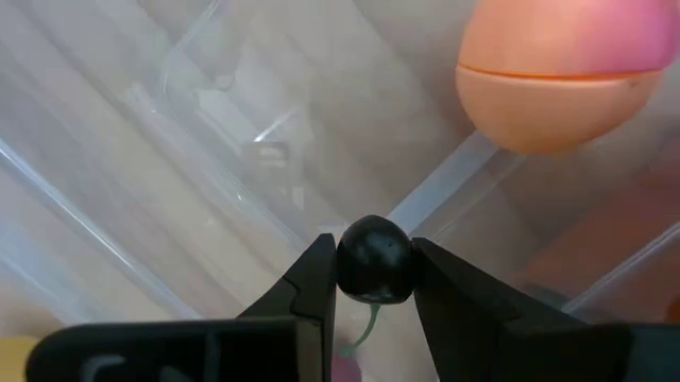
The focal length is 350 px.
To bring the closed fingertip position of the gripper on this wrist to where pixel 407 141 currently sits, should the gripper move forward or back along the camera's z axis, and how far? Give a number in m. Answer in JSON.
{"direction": "forward", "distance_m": 0.030}

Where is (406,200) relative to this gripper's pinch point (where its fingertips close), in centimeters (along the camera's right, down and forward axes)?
(1.9, -1.6, 3.5)

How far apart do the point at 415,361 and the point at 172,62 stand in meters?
0.166

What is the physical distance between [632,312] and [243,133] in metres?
0.182

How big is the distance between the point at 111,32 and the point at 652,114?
21.3 centimetres

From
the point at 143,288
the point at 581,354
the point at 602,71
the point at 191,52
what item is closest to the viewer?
the point at 581,354

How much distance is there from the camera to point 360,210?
14.6cm

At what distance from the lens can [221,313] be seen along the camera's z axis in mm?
160

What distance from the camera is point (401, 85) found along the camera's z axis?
0.443 ft

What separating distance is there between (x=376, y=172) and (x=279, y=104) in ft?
0.157

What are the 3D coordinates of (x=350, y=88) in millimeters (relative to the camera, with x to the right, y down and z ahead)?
(5, -42, 136)

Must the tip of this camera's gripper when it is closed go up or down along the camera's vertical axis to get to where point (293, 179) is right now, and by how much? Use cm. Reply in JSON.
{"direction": "up", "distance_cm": 2.4}

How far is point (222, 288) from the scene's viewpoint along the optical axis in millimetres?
157

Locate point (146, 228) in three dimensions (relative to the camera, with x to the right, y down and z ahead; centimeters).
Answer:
(-8.5, 1.6, 15.2)

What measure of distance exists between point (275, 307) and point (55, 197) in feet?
0.469

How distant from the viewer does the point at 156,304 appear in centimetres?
15.9

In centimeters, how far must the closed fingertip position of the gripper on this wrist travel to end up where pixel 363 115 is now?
5.8

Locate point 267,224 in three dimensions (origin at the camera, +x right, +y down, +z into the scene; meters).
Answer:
(-0.030, 0.013, 0.149)

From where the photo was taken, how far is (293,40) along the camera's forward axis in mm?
133

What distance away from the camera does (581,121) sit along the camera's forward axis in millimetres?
89

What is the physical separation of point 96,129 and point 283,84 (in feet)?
0.267

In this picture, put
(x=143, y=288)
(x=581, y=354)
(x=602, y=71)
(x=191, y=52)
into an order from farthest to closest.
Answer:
1. (x=143, y=288)
2. (x=191, y=52)
3. (x=602, y=71)
4. (x=581, y=354)

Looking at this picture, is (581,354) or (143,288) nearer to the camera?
(581,354)

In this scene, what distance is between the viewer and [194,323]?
0.118 ft

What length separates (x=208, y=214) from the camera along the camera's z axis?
0.489ft

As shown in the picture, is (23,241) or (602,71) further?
(23,241)
